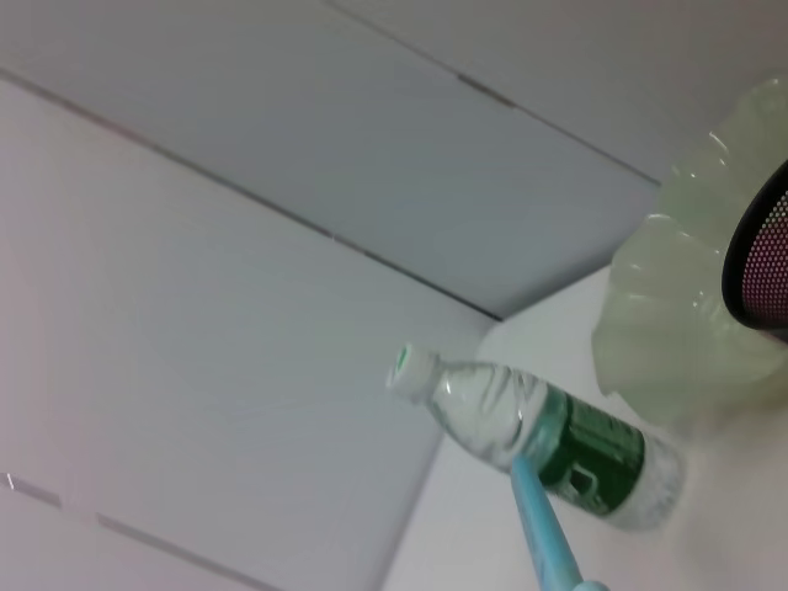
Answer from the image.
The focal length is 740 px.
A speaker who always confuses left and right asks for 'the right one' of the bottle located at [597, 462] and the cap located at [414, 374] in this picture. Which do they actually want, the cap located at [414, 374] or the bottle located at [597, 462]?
the cap
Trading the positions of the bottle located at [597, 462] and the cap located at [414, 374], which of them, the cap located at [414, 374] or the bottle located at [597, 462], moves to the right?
the cap
